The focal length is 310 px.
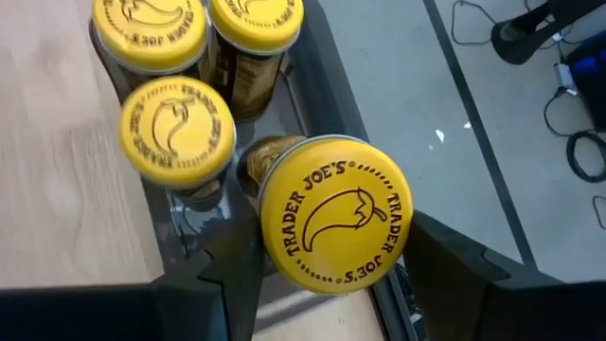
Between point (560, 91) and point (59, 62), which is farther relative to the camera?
point (560, 91)

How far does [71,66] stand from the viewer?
9.00 inches

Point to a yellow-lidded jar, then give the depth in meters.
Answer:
(333, 224), 0.089 meters

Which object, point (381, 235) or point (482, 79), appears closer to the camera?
point (381, 235)

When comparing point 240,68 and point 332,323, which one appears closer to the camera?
point 240,68

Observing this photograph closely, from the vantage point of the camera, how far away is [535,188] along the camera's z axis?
1.413m

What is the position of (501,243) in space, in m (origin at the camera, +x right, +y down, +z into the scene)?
(0.834, 0.306, 1.294)

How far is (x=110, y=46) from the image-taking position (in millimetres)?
135

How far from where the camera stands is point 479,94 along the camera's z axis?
142.6 cm

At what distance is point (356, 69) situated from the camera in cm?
126.7

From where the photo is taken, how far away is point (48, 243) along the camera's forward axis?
20.5 centimetres

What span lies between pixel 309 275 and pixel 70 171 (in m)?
0.211

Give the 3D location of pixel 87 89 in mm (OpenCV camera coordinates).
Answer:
(-163, -62, 229)

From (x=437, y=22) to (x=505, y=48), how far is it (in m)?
0.377

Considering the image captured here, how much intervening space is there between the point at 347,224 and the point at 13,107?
257 mm

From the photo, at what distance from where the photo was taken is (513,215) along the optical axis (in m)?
1.343

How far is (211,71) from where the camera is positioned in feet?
0.625

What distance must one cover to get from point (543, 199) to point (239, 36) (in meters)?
1.717
